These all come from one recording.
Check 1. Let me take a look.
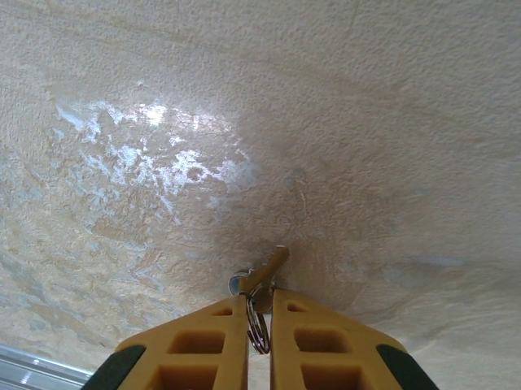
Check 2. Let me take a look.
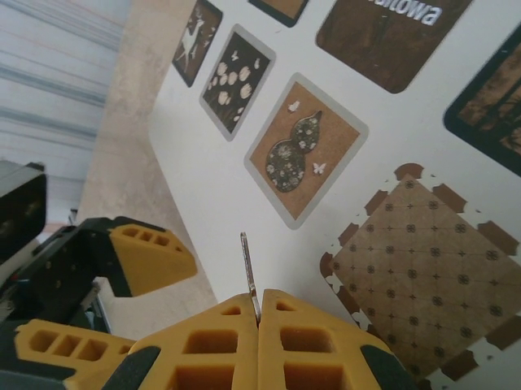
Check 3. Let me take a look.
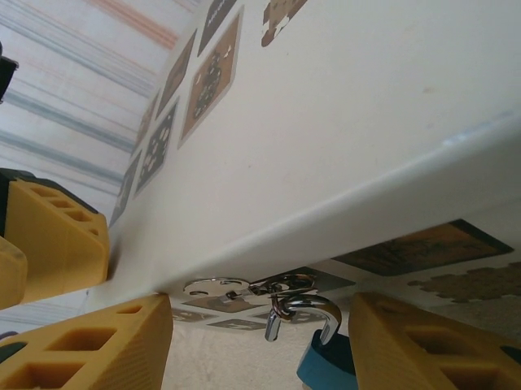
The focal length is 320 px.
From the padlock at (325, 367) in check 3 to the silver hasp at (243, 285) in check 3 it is 44 millimeters.
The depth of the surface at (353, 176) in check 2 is 85 millimeters.
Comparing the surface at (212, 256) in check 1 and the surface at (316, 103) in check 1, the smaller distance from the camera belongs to the surface at (316, 103) in check 1.
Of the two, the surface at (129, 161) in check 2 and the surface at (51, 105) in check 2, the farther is the surface at (51, 105) in check 2.
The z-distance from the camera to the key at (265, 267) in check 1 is 85 millimeters.
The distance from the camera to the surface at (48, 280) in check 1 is 113 millimeters.
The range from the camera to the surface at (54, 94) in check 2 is 609 millimeters.
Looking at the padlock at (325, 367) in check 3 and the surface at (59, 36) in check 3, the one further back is the surface at (59, 36) in check 3.
